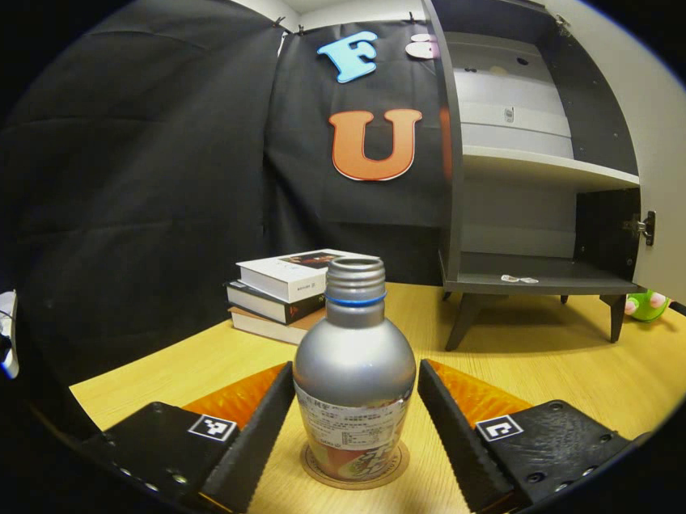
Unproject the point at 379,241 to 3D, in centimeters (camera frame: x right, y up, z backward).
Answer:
(10.6, 5.2, -74.3)

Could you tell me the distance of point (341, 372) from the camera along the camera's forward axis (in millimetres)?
104

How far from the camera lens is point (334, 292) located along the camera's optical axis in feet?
0.374

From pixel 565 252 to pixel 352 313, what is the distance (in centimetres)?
61.5

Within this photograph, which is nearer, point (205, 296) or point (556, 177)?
point (556, 177)

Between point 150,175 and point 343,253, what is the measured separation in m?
0.638

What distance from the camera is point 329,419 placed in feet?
0.351

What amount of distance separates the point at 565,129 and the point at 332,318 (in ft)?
2.402

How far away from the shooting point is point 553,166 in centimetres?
24.2

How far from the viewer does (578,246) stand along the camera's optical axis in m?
0.417

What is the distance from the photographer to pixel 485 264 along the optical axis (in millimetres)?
408

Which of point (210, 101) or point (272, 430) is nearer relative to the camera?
point (272, 430)

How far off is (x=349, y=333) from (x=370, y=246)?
0.651 m

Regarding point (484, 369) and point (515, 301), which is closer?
point (484, 369)

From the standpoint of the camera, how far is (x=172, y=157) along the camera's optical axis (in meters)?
0.616

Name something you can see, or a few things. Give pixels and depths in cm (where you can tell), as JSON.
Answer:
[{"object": "bottle", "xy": [354, 372], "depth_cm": 10.3}, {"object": "cabinet", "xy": [536, 162], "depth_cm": 24.4}, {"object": "table", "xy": [577, 380]}]

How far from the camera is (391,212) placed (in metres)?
0.728

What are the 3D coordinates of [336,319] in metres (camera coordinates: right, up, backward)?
(-0.003, -0.033, -0.116)
